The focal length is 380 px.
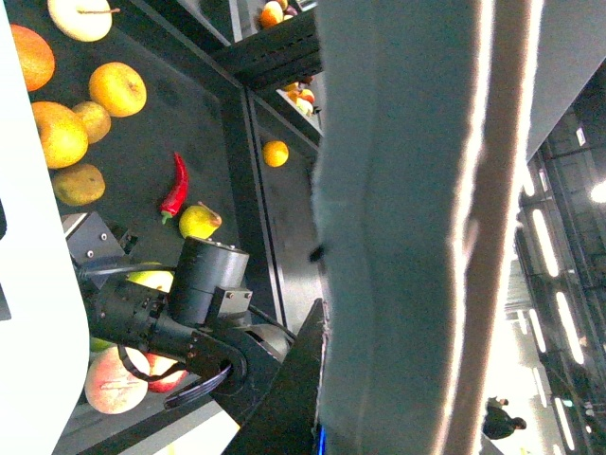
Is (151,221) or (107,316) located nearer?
(107,316)

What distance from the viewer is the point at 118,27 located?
659mm

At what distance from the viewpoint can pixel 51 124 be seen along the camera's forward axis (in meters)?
0.44

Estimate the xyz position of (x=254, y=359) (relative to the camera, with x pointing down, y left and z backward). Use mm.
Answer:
(98, 36, -286)

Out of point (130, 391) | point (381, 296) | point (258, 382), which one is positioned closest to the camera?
point (381, 296)

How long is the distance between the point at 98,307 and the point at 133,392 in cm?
20.6

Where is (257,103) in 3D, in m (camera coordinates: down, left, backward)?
(-0.339, 0.120, -1.005)

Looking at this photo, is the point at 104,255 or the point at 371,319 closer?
the point at 371,319

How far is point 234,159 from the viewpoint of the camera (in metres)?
0.89

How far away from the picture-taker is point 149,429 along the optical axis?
48.0 cm

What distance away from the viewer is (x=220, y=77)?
0.86 m

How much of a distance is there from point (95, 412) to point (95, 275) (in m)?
0.26

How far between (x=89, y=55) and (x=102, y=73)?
6.2 centimetres

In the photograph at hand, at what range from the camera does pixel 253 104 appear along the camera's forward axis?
0.98 meters

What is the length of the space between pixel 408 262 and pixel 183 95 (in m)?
0.84

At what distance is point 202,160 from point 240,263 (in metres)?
0.53

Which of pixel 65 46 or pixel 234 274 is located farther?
pixel 65 46

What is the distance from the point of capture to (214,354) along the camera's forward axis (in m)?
0.30

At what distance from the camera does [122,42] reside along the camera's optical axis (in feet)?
2.18

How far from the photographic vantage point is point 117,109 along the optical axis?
57.7cm

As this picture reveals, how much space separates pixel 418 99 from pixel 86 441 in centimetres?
54.8

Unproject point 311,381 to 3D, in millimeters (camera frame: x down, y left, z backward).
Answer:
(29, -2, -72)

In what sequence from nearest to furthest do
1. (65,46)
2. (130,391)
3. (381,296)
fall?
1. (381,296)
2. (130,391)
3. (65,46)
